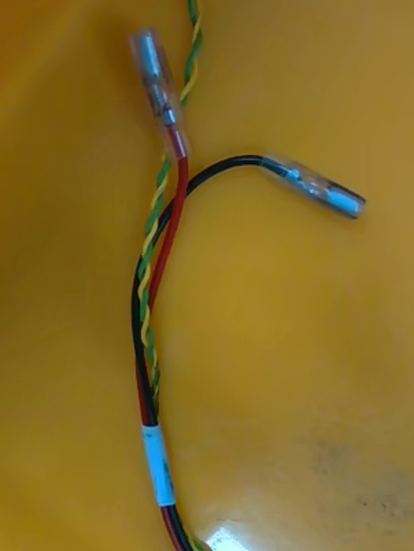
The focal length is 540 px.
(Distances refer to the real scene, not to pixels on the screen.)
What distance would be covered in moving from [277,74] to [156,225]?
38 mm

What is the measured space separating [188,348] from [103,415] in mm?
28

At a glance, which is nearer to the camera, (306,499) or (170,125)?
(170,125)

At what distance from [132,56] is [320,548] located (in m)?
0.12

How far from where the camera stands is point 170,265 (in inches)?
4.68

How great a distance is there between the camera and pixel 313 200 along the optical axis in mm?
112

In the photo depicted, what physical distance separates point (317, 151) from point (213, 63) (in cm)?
2.6

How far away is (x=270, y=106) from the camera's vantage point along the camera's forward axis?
0.11 metres

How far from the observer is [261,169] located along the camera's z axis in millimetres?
112

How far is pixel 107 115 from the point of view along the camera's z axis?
0.369ft

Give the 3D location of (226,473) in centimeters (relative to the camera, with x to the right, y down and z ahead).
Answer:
(0.5, 4.9, 13.1)

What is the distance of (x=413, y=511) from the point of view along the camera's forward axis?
12.8cm

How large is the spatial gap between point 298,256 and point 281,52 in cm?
4.0

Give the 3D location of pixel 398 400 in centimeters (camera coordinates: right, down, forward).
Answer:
(4.4, 2.9, 12.1)

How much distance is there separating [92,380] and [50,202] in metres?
0.04

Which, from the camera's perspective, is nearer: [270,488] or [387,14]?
[387,14]

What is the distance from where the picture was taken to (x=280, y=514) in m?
0.13

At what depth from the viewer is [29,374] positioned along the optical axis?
13.0cm

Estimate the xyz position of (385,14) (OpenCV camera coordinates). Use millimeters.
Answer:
(33, -48, 102)

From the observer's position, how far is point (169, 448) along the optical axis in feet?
0.43

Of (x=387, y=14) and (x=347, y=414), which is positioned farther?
(x=347, y=414)
